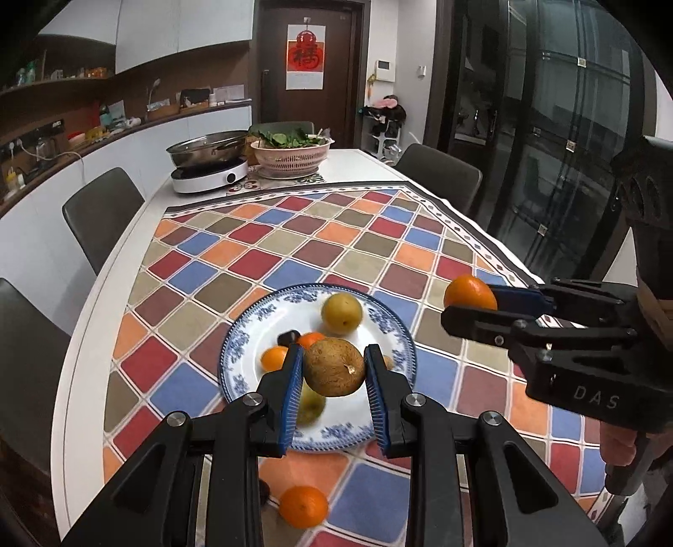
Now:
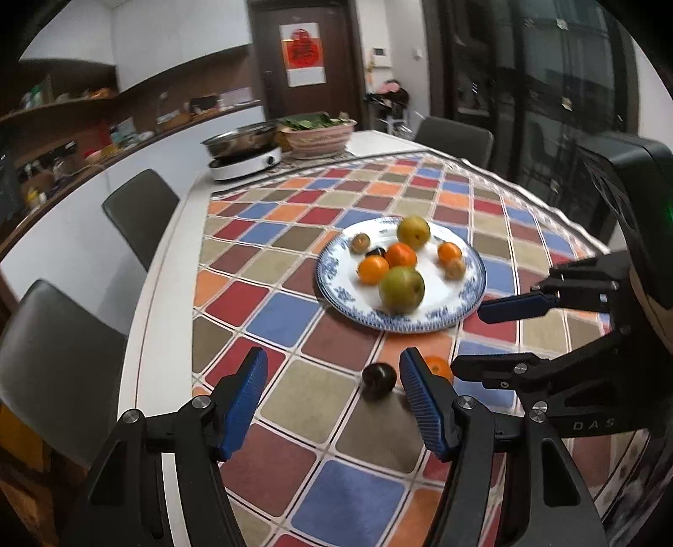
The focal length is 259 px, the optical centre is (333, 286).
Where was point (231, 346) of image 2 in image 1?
[135, 414]
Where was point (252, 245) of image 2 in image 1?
[177, 291]
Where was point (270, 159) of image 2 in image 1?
[231, 176]
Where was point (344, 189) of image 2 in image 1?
[293, 229]
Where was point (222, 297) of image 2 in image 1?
[137, 353]
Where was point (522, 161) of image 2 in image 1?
[513, 196]
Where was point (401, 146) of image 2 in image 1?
[380, 173]
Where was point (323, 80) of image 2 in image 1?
[320, 87]
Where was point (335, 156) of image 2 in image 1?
[302, 178]
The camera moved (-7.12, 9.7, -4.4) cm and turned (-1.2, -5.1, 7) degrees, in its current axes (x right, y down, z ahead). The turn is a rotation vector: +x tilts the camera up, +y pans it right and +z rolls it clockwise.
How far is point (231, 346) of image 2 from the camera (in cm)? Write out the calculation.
In image 1: (135, 414)
Lens distortion: too large to triangulate
Estimated depth ≈ 26.6 cm
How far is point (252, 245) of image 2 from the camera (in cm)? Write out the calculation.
In image 1: (177, 291)
Lens distortion: too large to triangulate
Estimated depth ≈ 41.4 cm
